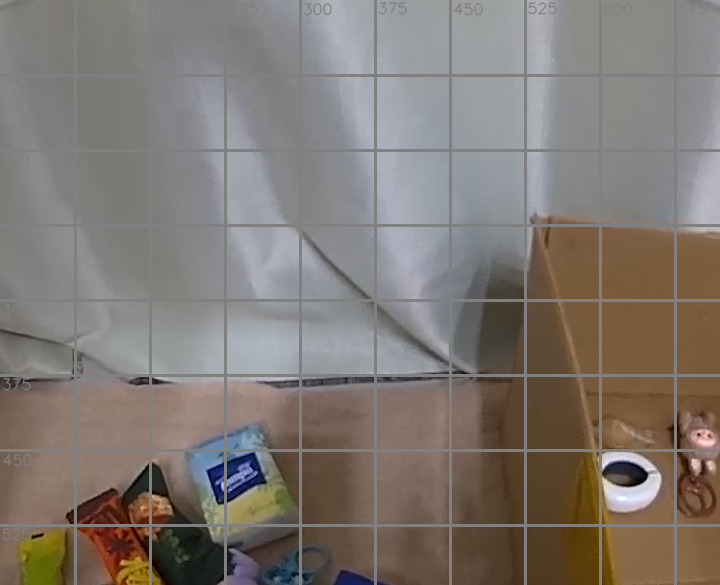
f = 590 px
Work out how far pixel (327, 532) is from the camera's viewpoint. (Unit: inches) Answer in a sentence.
Pixel (327, 532) sits 12 inches from the camera.
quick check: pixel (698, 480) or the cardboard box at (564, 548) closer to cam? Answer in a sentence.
Between pixel (698, 480) and the cardboard box at (564, 548), the lens is nearest to the cardboard box at (564, 548).
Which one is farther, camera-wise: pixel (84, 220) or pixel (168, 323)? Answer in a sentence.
Checking pixel (84, 220) against pixel (168, 323), the farther from the camera turns out to be pixel (168, 323).
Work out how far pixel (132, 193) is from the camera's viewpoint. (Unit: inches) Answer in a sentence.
Looking through the camera, pixel (132, 193) is about 13 inches away.
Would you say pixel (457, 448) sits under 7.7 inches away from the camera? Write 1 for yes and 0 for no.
0
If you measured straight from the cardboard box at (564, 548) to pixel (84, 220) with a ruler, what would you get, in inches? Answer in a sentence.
The distance from the cardboard box at (564, 548) to pixel (84, 220) is 13 inches.
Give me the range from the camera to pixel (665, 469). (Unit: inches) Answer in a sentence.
Pixel (665, 469) lies at roughly 13 inches from the camera.
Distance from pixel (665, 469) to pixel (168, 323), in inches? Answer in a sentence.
Measured point to point, pixel (168, 323) and pixel (665, 469) are 14 inches apart.
